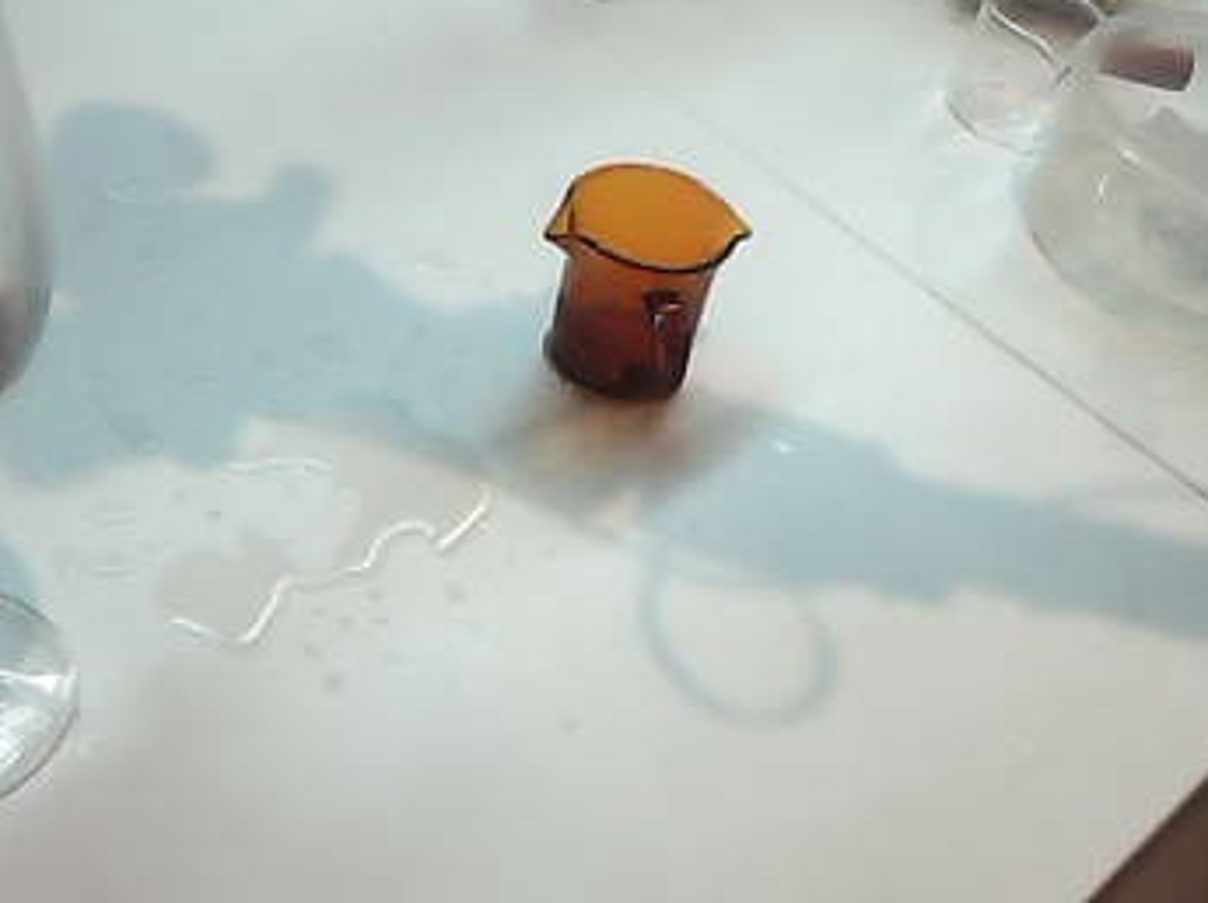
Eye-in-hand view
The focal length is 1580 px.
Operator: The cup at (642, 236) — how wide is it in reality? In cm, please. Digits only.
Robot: 5.2
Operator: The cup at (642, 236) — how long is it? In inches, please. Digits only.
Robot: 3.1
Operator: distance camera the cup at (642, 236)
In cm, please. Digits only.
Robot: 53.1
